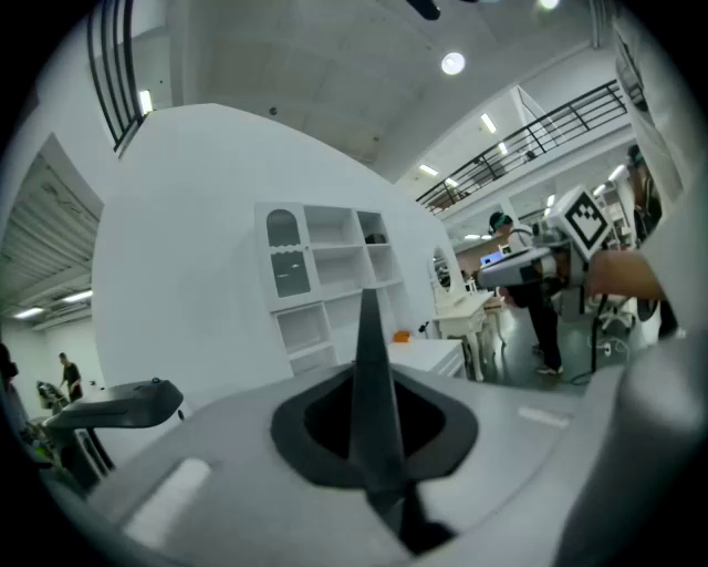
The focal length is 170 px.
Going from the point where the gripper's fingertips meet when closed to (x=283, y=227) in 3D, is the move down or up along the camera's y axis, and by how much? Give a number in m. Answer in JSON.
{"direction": "up", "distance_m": 0.376}

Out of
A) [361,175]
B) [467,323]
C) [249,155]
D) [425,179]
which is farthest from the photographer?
[425,179]

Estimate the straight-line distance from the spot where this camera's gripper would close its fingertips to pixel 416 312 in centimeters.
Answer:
170.5

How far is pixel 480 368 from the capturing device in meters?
1.55

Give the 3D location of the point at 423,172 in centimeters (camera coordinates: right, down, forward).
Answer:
(191.1, -330.3, 430.9)

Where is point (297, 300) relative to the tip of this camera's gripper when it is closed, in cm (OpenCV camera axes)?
(-34.3, 4.6, 75.2)

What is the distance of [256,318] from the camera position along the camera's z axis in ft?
3.09

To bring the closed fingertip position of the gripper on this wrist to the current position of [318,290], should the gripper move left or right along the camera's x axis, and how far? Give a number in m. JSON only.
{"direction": "left", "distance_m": 0.244}

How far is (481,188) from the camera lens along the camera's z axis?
10.403 feet

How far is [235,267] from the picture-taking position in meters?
0.93

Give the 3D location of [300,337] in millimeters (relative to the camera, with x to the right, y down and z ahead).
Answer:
(-395, 369, 1053)

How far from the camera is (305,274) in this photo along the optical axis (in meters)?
0.92

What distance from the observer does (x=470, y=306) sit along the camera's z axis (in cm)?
171.5

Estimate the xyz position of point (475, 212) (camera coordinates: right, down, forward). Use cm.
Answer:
(293.8, -178.2, 356.8)

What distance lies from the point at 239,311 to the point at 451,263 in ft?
8.80

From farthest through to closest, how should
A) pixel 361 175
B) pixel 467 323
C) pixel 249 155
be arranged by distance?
pixel 361 175 → pixel 467 323 → pixel 249 155

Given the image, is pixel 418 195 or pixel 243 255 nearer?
pixel 243 255

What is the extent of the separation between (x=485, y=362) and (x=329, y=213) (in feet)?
7.69

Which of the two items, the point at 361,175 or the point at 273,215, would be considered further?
the point at 361,175

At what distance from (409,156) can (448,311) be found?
4.10 m

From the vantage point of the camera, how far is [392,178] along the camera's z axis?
4.24m

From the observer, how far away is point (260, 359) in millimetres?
894

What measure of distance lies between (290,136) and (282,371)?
2209 millimetres

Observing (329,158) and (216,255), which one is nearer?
(216,255)

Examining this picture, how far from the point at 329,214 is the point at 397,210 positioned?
1.10m

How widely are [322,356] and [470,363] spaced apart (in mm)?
1612

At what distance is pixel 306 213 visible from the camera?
3.660ft
